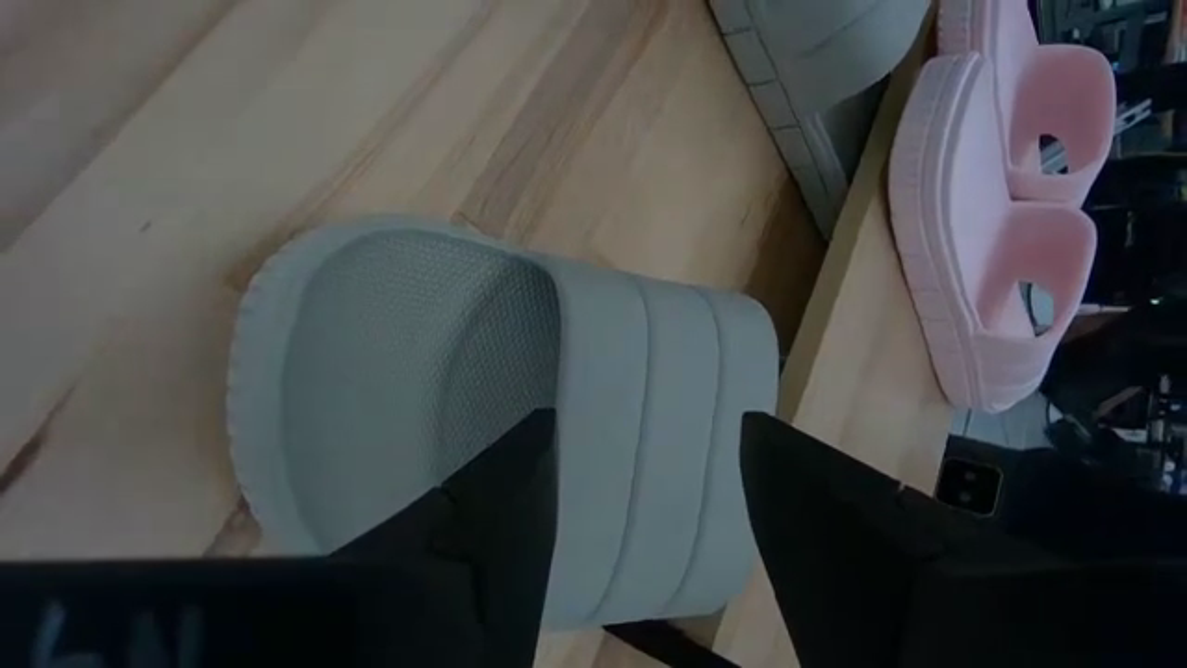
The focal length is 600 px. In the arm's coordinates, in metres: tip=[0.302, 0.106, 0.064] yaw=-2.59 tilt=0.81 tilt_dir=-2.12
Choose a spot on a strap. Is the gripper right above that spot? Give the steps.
Strap: at (640, 436)
Spot straight below the gripper: (483, 414)
Gap right in the image ≈ 0.027 m
Gap up in the image ≈ -0.005 m
Image right, in the arm's axes = (cos(yaw), sin(yaw)) = (cos(-2.59), sin(-2.59)) = (-0.852, -0.524)
Image up, in the arm's axes = (-sin(yaw), cos(yaw)) = (0.524, -0.852)
Move = gap right × image right + gap up × image up = 0.027 × (-0.852, -0.524) + (-0.005) × (0.524, -0.852) = (-0.026, -0.010) m
Target = tip + move = (0.302, 0.106) + (-0.026, -0.010) = (0.276, 0.096) m
Distance to move = √((-0.026)² + (-0.010)²) = 0.028 m
Lined up (within 0.02 m)? 0.028 ≥ 0.02, so no
